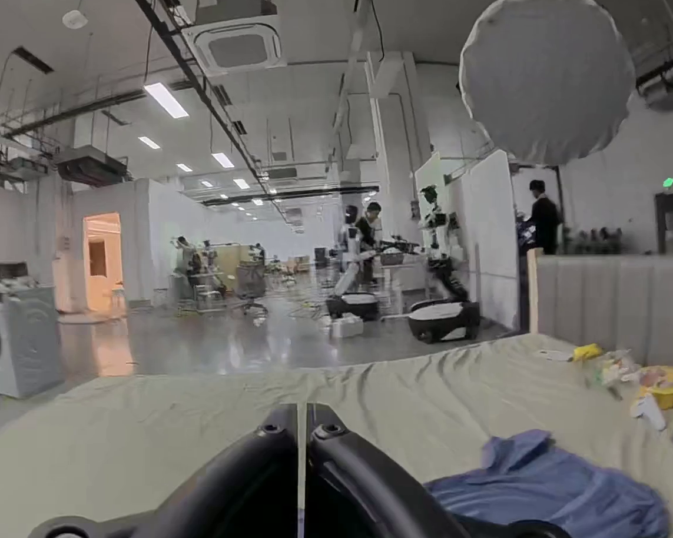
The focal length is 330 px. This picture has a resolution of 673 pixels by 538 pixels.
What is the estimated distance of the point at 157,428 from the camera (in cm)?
75.8

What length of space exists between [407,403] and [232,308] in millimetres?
5560

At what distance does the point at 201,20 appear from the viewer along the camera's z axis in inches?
101.58

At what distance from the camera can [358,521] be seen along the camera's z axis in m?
0.064

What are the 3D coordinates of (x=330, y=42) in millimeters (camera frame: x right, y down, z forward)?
(-14, -4530, 5737)

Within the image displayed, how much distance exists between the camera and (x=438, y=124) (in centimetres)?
673.3

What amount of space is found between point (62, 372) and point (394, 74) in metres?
5.485

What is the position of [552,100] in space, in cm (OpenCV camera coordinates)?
(96.7, -72.2, 116.7)

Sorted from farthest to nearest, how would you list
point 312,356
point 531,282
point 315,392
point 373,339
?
point 373,339 → point 312,356 → point 531,282 → point 315,392

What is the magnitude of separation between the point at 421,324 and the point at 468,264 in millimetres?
1393

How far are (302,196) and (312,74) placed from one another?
2.869 m

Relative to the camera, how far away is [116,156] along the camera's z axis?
6.490 metres

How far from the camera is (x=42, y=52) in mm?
3673

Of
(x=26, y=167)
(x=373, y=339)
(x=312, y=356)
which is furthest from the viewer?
(x=26, y=167)

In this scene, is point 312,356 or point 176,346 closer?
point 312,356

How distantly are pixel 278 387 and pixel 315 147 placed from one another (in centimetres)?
791.8

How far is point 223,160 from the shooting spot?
7538 millimetres

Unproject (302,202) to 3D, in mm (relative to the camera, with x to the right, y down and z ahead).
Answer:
(-792, -1577, 7762)

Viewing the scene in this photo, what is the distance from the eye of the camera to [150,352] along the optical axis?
3.405 m

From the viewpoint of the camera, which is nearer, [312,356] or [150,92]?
[312,356]

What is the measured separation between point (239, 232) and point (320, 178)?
7.883 feet

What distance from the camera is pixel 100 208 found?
643.2 centimetres
